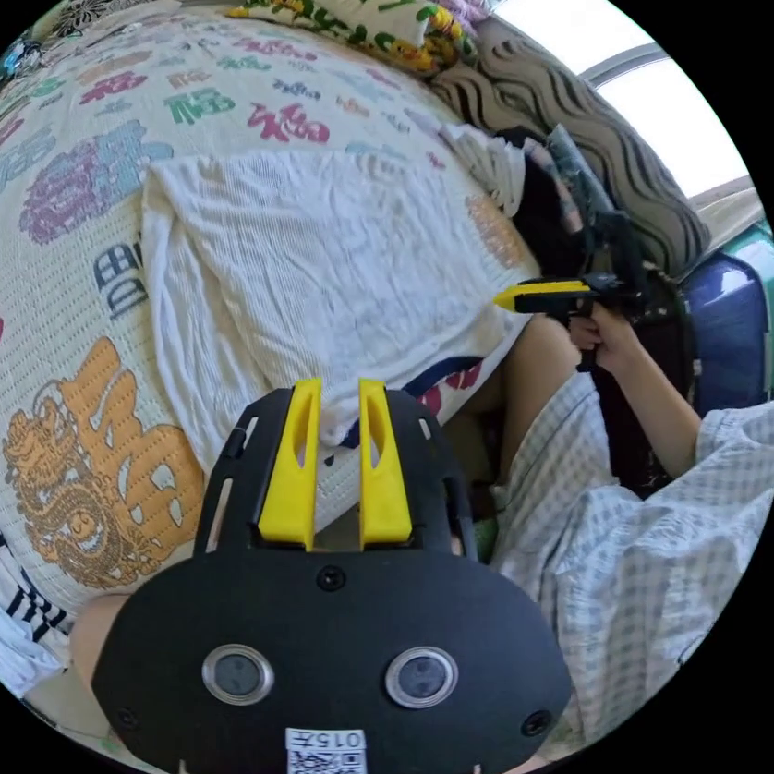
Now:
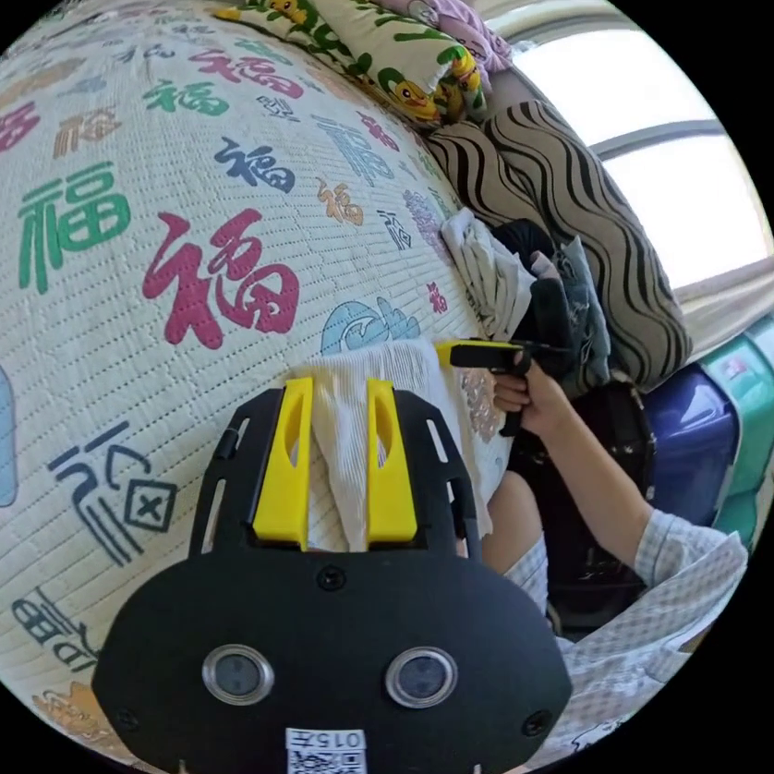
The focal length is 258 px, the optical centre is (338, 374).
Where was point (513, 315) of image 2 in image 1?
[512, 183]
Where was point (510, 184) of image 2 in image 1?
[506, 106]
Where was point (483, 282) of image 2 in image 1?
[481, 162]
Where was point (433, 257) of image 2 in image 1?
[432, 143]
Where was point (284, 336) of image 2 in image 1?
[324, 146]
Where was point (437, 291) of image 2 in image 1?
[436, 159]
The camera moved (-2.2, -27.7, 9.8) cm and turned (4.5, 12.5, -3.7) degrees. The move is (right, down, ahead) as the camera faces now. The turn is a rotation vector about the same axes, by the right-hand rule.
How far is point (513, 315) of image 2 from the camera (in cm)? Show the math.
Match in image 1: (512, 183)
Lens distortion: too large to triangulate
Depth by eye ≈ 46.6 cm
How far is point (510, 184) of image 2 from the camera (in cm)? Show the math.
Match in image 1: (506, 106)
Lens distortion: too large to triangulate
Depth by eye ≈ 62.2 cm
